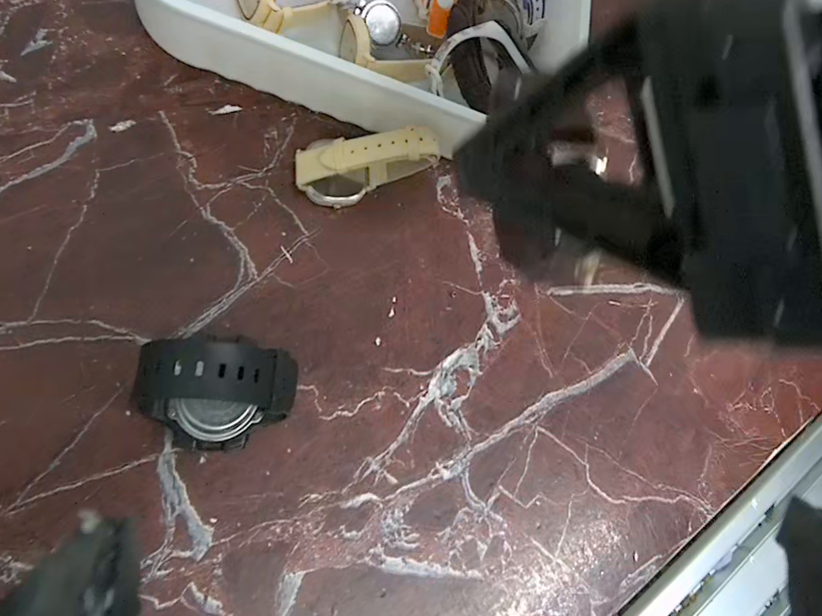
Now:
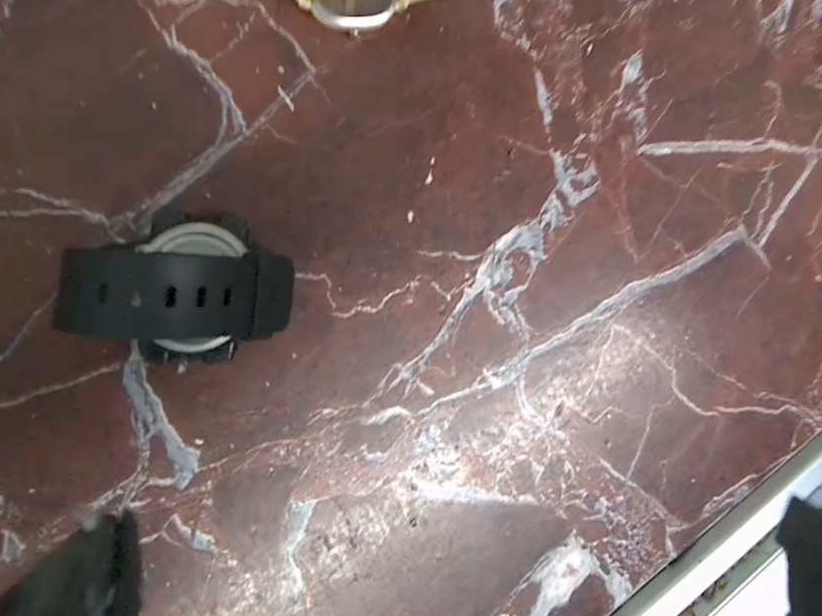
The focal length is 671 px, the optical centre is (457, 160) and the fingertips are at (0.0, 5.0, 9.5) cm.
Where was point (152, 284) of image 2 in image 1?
[210, 360]
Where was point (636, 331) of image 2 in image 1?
[555, 433]
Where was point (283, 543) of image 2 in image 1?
[277, 609]
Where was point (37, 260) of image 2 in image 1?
[99, 373]
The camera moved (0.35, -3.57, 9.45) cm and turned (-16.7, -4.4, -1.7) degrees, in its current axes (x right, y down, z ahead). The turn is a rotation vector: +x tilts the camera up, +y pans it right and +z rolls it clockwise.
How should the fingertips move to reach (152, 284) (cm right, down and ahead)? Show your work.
Match in image 1: (210, 360)
Lens distortion: small
Corrected for the turn = (210, 360) rotated by (16.7, 4.4, 1.7) degrees = (273, 150)
Disparity in y = 150 − 284 = -134 px
Pixels from centre = 150 − 160 = -10 px
Depth = (focal length × move down − pixels from centre × move ahead) / disparity = (671 × (-3.57) − (-10) × 9.45) / (-134) = (-2395.47 − (-94.5)) / (-134) = -2300.97 / (-134) = 17.2 cm
Right of the camera ≈ -7.8 cm
Down from the camera ≈ 3.0 cm
From the fingertips = (right, down, depth) − fingertips = (-7.8, 3.0, 17.2) − (0.0, 5.0, 9.5) = (-7.8, -2.0, 7.7) cm
Would the fingertips close on that exact spot? no
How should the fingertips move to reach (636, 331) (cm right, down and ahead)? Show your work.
Match in image 1: (555, 433)
Lens distortion: small, but non-square pixels can throw off triangulation
Estimated depth ≈ 27.3 cm
Right of the camera ≈ 7.3 cm
Down from the camera ≈ 6.6 cm
From the fingertips = (right, down, depth) − fingertips = (7.3, 6.6, 27.3) − (0.0, 5.0, 9.5) = (7.3, 1.6, 17.8) cm
Would the fingertips close on that exact spot? no
